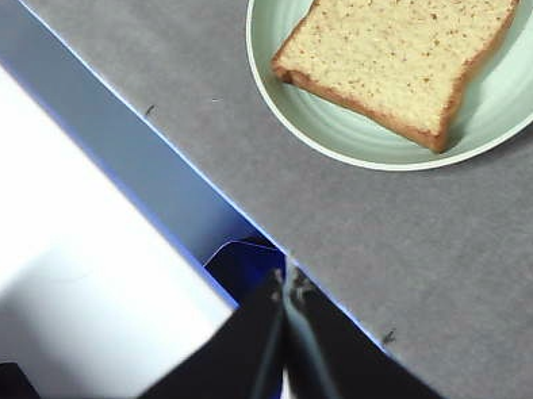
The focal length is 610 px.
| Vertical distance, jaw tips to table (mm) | 222 |
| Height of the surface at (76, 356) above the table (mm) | 0 |
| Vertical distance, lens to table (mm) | 352 |
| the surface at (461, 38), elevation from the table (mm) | 23 |
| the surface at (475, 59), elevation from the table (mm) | 24 |
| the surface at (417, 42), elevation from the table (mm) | 21 |
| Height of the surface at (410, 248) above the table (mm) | 0 |
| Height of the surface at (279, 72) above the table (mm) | 22 |
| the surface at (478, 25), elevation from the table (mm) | 24 |
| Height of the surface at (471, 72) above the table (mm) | 17 |
